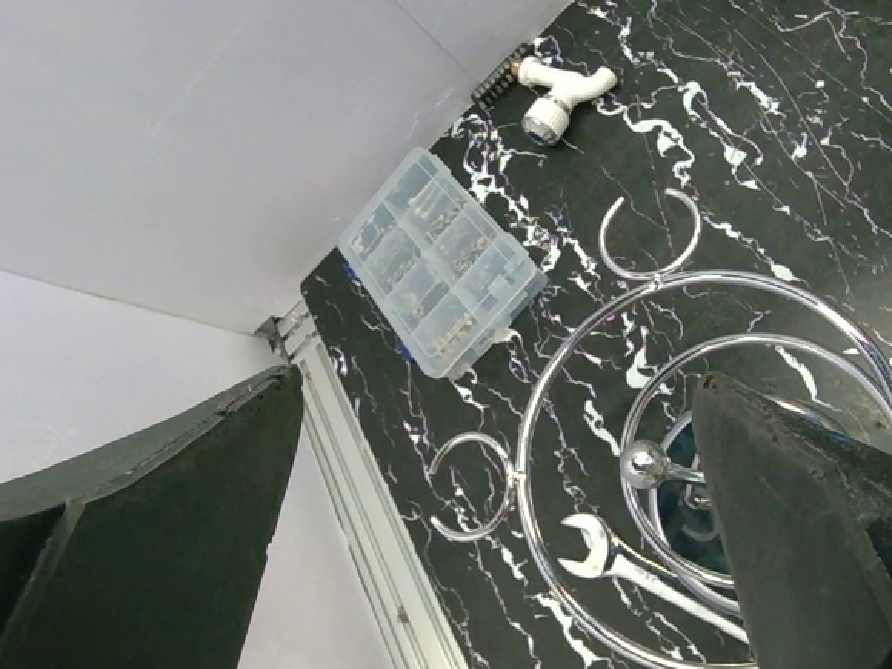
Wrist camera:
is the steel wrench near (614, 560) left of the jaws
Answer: no
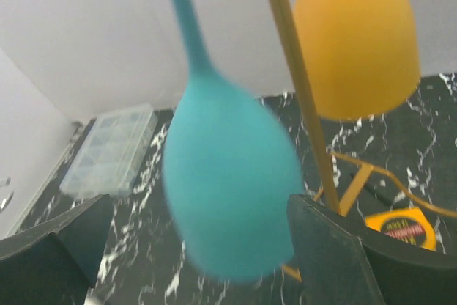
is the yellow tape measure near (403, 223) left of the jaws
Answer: no
